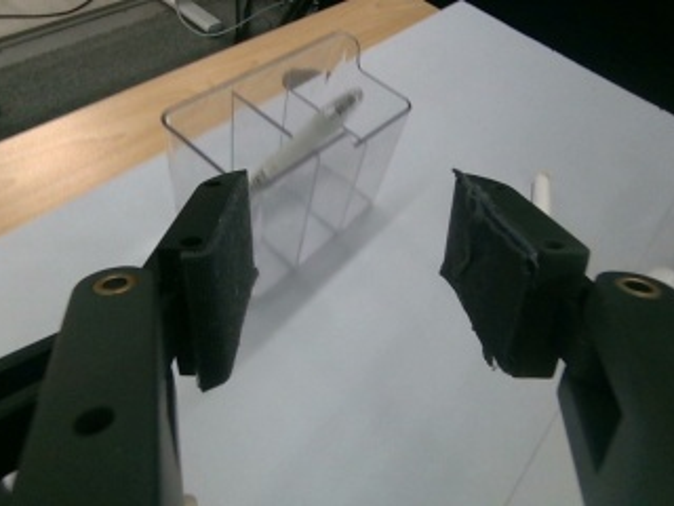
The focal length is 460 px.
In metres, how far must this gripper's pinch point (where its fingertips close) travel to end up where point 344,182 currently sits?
0.146

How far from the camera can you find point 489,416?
25.1 cm

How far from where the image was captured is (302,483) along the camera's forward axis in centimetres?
21.4

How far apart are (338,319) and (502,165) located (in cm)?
20.6

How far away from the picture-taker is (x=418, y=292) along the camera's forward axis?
29.0 cm

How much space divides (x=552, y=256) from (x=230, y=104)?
18.4 centimetres

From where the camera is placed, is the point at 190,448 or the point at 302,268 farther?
the point at 302,268

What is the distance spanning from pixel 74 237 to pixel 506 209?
258 millimetres

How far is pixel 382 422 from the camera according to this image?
23.8 centimetres

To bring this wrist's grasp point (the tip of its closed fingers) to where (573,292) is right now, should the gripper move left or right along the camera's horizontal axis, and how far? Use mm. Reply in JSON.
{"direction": "right", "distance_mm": 42}

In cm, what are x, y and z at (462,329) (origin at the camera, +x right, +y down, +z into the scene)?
(7.6, 4.7, 28.0)

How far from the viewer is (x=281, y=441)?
22.4 cm

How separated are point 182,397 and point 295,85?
0.177 m

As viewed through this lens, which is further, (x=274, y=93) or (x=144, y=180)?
(x=144, y=180)

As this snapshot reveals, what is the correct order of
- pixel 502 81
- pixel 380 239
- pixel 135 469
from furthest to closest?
pixel 502 81, pixel 380 239, pixel 135 469

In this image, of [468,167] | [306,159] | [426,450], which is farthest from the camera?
[468,167]

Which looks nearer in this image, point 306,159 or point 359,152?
point 306,159

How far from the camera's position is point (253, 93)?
23.3cm

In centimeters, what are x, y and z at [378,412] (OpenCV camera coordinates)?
(2.1, 8.4, 24.1)

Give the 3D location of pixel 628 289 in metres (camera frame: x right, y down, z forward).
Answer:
(0.049, 0.006, 0.078)

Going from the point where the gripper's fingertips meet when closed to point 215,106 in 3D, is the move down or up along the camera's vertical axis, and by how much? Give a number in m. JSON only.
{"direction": "up", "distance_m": 0.066}

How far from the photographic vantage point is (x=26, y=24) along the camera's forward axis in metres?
1.389

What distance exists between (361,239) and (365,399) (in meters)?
0.108

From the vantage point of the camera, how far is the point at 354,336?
0.264 meters

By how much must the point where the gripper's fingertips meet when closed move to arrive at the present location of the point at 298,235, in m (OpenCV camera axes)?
(-0.022, -0.005, 0.142)

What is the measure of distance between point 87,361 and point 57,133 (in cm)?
34.8

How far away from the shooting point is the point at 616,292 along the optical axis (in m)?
0.077
